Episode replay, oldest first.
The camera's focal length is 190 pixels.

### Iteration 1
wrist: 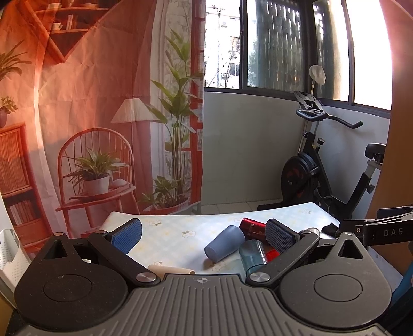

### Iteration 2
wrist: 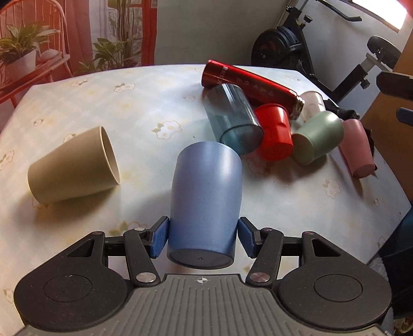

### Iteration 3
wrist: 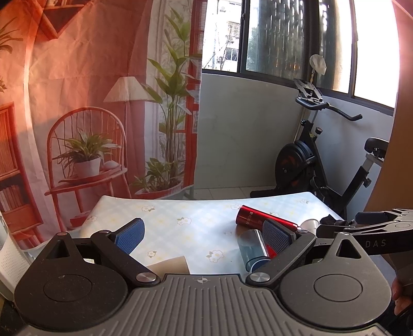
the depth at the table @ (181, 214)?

61.3 centimetres.

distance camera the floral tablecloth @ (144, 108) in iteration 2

31.0 centimetres.

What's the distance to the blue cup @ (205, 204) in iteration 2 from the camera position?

12.9 centimetres.

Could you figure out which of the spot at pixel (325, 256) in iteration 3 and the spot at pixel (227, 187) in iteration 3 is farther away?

The spot at pixel (227, 187) in iteration 3.

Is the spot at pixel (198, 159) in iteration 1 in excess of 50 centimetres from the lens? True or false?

True.

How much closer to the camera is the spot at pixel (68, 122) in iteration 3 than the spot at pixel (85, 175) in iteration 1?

15.1 centimetres.

